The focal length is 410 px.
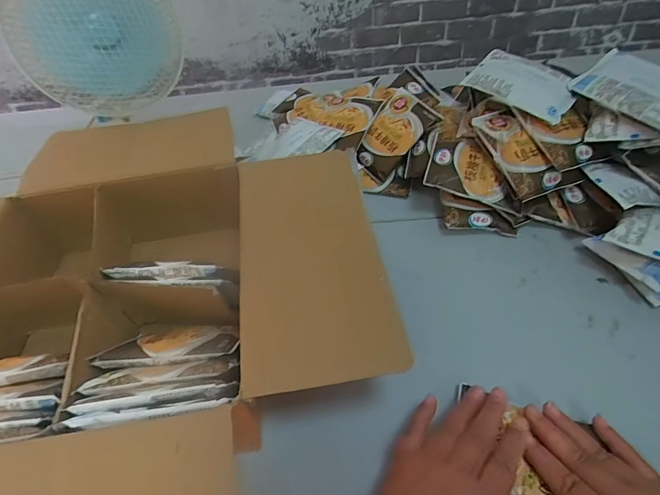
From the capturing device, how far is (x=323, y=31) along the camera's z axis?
101.0 centimetres

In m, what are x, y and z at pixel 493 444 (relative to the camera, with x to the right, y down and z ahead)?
(0.127, 0.153, 0.319)

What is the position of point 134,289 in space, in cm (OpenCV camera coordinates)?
(-19.3, 4.2, 40.6)

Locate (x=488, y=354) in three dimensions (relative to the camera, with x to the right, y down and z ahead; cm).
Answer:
(21.9, 14.7, 56.5)

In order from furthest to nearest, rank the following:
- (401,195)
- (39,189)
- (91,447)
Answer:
(401,195)
(39,189)
(91,447)

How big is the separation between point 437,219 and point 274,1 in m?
0.701

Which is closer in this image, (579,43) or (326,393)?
(326,393)

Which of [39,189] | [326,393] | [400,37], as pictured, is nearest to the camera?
[326,393]

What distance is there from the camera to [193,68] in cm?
103.5

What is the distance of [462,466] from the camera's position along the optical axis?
1.005 ft

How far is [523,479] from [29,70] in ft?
2.412

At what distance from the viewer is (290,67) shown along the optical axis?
3.473 ft

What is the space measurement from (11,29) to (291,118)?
393 millimetres

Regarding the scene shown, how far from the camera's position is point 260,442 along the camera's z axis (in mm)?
385

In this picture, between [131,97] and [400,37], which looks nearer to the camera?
[131,97]

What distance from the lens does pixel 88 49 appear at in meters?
0.588

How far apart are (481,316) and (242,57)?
33.19 inches

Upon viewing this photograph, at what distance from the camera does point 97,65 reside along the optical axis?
0.602 metres

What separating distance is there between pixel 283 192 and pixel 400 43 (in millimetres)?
776

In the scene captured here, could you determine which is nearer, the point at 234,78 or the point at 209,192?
the point at 209,192

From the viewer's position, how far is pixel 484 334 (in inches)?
22.25

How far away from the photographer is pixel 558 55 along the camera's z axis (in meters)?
1.126

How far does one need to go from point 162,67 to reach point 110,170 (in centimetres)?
21.3
